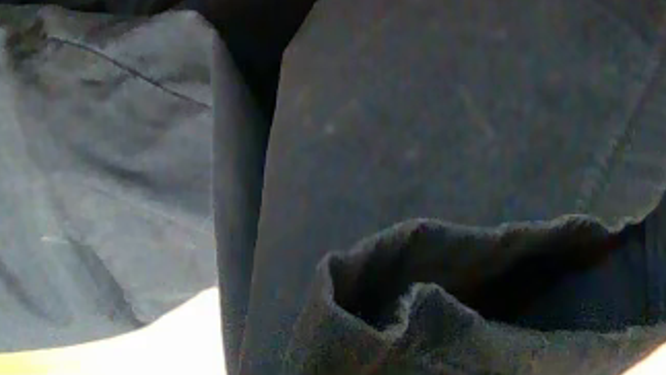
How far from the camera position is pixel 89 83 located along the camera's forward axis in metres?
0.257

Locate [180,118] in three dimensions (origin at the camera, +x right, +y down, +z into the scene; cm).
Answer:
(-6.0, -2.7, 25.7)

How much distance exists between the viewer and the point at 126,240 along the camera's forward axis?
0.877ft

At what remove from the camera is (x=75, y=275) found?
0.272 m

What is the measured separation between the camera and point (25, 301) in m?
0.275

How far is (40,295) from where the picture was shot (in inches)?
10.79

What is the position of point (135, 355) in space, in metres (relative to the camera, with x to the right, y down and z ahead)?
(-0.092, 0.078, 0.302)

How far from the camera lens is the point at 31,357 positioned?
306mm

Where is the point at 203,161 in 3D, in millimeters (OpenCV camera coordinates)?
(-51, -10, 257)

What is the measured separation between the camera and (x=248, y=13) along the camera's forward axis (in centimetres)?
25.3

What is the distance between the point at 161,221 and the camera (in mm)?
261

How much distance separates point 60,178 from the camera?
0.260 metres
